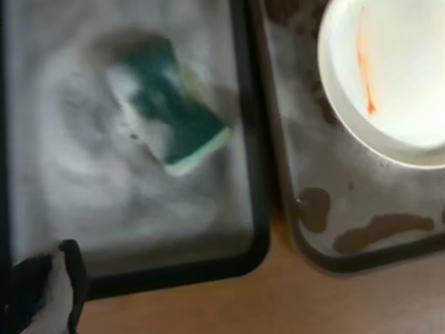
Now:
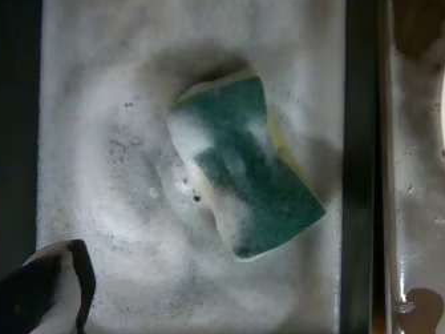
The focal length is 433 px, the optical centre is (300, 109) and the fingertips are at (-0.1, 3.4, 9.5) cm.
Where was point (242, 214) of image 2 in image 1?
[166, 133]
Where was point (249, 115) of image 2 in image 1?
[164, 63]
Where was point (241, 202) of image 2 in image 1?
[164, 125]
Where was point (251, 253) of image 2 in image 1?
[176, 159]
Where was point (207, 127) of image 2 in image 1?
[135, 73]
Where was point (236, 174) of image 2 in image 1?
[159, 105]
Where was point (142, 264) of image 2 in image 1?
[95, 191]
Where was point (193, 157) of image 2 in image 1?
[127, 97]
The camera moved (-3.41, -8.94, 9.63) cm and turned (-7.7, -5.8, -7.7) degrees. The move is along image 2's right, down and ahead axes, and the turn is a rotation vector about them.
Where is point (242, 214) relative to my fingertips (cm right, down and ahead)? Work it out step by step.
Same point in image 1: (166, 133)
Lens distortion: small
Without the rotation = (166, 133) rotated by (7.7, 5.8, 7.7) degrees = (214, 60)
Shift in y = 60 - 214 = -154 px
Pixels from centre = 60 - 109 = -49 px
Depth = (focal length · move down - pixels from centre · move ahead) / shift = (433 · (-8.94) - (-49) · 9.63) / (-154) = (-3871.02 - (-471.87)) / (-154) = -3399.15 / (-154) = 22.1 cm
Right of the camera = (x - centre x) · depth / focal length = (242 - 300) · 22.1 / 433 = -3.0 cm
Down from the camera = (y - centre y) · depth / focal length = (214 - 109) · 22.1 / 433 = 5.4 cm
From the fingertips = (right, down, depth) - fingertips = (-3.0, 5.4, 22.1) - (-0.1, 3.4, 9.5) = (-2.9, 2.0, 12.6) cm
Would the fingertips close on that exact spot? no
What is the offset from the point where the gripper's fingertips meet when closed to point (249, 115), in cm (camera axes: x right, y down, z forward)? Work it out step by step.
Same point in image 1: (164, 63)
Lens distortion: small
Without the rotation = (164, 63) rotated by (7.7, 5.8, 7.7) degrees = (219, -10)
Shift in y = -10 - 115 = -125 px
Pixels from centre = -10 - 109 = -119 px
Depth = (focal length · move down - pixels from centre · move ahead) / shift = (433 · (-8.94) - (-119) · 9.63) / (-125) = (-3871.02 - (-1145.97)) / (-125) = -2725.05 / (-125) = 21.8 cm
Right of the camera = (x - centre x) · depth / focal length = (249 - 300) · 21.8 / 433 = -2.6 cm
Down from the camera = (y - centre y) · depth / focal length = (115 - 109) · 21.8 / 433 = 0.3 cm
From the fingertips = (right, down, depth) - fingertips = (-2.6, 0.3, 21.8) - (-0.1, 3.4, 9.5) = (-2.5, -3.1, 12.3) cm
Would the fingertips close on that exact spot? no
